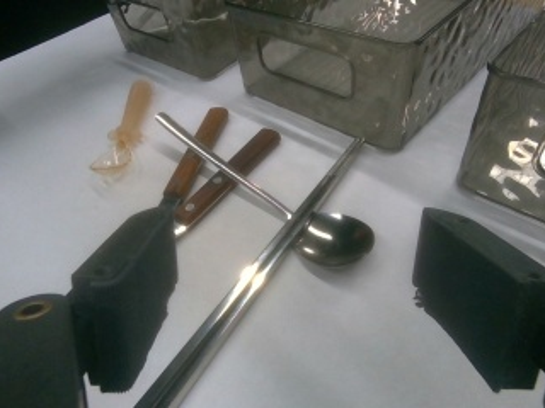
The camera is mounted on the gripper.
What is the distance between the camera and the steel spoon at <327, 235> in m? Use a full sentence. The steel spoon at <327, 235> has a depth from the camera of 0.196m.
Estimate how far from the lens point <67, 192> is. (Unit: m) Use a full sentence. Seen from the camera, point <67, 192> lies at a depth of 0.266m.
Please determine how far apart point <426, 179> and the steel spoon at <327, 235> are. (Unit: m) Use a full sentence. distance from point <426, 179> to the steel spoon at <327, 235> is roughly 0.083m
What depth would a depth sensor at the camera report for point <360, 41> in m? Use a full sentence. The range from the camera to point <360, 41> is 0.209m.
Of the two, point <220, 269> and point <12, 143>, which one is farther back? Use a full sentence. Comparing point <12, 143> and point <220, 269>, the more distant object is point <12, 143>.
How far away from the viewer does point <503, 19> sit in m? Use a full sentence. Relative to the camera, point <503, 19> sits at a depth of 0.282m.
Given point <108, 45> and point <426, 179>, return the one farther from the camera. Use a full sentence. Depth comparison of point <108, 45> and point <426, 179>: the farther is point <108, 45>.
